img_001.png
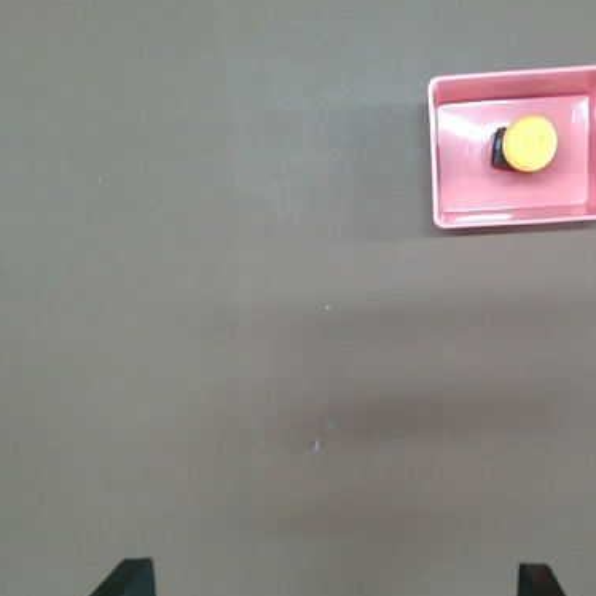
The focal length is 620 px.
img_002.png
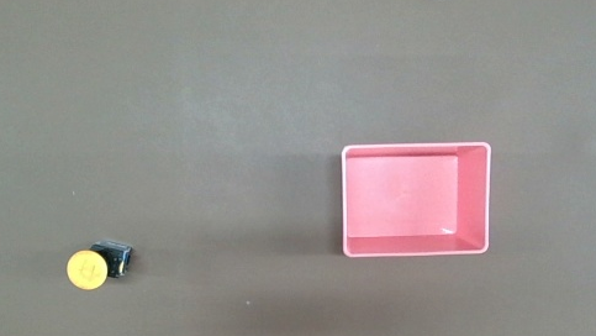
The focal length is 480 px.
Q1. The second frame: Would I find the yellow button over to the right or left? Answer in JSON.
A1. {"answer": "left"}

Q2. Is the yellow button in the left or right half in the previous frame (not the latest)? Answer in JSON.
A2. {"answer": "right"}

